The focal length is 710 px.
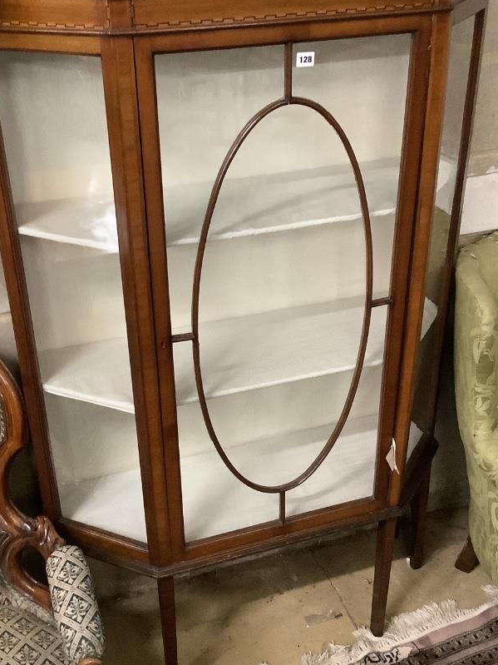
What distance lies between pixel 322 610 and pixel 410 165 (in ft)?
3.71

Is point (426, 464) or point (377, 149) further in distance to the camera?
point (426, 464)

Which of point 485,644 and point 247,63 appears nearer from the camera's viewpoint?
point 247,63

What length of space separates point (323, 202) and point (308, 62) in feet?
0.79

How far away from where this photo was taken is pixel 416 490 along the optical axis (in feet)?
5.39

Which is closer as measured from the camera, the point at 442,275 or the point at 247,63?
the point at 247,63

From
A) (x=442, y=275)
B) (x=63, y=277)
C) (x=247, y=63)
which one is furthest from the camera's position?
(x=442, y=275)

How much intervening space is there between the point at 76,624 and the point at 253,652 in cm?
66

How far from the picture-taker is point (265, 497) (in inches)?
56.2

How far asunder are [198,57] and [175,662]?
1.20 meters

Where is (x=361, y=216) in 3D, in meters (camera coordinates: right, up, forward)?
(0.19, 0.20, 1.20)

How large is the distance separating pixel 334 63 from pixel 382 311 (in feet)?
1.45

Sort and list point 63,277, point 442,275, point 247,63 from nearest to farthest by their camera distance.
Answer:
point 247,63 → point 63,277 → point 442,275

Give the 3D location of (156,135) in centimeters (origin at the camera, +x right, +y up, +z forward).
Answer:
(-13, 28, 98)

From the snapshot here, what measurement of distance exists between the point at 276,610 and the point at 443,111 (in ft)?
4.04

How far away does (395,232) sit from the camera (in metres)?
1.21

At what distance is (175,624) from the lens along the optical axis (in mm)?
1536

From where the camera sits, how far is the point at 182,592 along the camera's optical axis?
181 cm

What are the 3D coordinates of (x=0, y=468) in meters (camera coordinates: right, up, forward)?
(-0.47, -0.26, 1.33)

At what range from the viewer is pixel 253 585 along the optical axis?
72.0 inches

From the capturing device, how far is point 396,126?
1.14 m

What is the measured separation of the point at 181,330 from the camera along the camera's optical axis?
45.9 inches

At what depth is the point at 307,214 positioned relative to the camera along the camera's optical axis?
119cm
